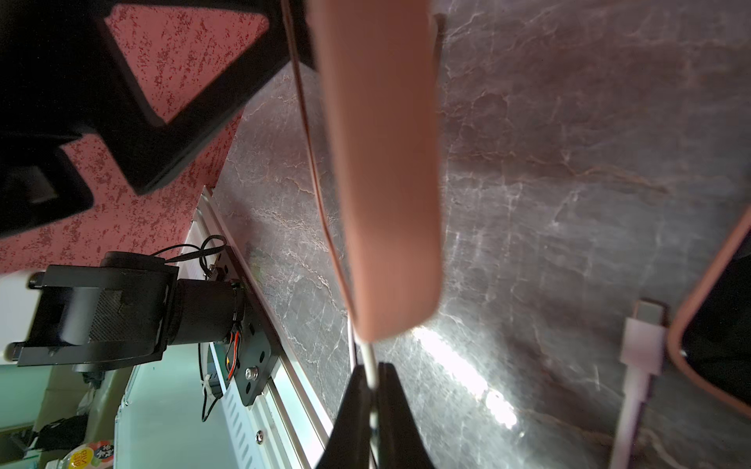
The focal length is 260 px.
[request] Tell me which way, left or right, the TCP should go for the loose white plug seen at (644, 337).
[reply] The loose white plug seen at (644, 337)? right.
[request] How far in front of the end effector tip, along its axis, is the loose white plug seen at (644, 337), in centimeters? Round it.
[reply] Looks like 1 centimeter.
